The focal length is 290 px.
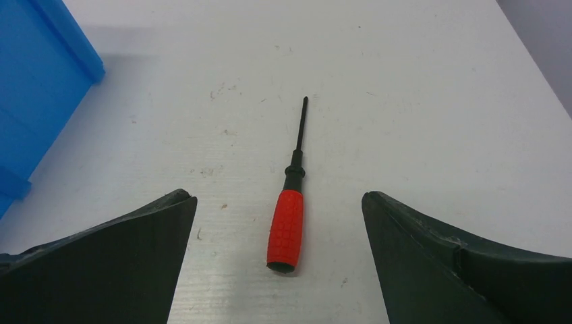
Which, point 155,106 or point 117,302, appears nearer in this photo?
point 117,302

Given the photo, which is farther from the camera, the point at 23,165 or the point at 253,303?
the point at 23,165

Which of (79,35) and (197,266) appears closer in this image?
(197,266)

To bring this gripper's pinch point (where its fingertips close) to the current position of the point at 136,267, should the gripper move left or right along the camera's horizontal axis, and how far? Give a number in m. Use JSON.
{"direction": "left", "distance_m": 0.045}

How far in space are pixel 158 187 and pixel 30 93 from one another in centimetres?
13.3

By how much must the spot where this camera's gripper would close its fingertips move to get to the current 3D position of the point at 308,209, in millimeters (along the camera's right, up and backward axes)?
(22, -19, -79)

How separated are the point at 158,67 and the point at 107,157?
11.9 centimetres

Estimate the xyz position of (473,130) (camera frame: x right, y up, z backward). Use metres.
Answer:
(0.172, 0.028, -0.263)

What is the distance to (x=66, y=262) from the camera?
0.211 ft

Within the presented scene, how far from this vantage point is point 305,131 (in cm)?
26.9

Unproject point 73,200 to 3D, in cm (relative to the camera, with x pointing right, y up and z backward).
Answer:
(-17.3, -3.2, -23.9)

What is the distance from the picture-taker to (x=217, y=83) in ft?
1.003

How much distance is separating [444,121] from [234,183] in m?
0.199

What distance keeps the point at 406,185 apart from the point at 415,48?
0.176 meters

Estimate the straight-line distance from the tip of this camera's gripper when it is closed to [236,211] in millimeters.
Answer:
90

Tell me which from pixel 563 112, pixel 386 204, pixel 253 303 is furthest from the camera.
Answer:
pixel 563 112

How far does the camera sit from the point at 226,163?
0.253 metres

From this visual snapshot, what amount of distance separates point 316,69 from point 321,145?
0.321 feet

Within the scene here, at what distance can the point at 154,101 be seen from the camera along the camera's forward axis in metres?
0.295

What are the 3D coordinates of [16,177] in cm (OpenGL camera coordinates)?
(-21.6, -1.3, -23.3)

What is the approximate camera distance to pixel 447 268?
0.075 metres

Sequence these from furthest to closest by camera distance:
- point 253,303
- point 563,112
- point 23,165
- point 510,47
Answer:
point 510,47 > point 563,112 > point 23,165 > point 253,303

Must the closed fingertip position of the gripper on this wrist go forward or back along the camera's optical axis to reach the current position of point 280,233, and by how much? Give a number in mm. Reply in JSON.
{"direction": "forward", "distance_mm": 48}

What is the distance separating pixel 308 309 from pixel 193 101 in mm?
215

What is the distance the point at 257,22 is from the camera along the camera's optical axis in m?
0.359

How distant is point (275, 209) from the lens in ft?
0.703

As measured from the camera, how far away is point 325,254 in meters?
0.210
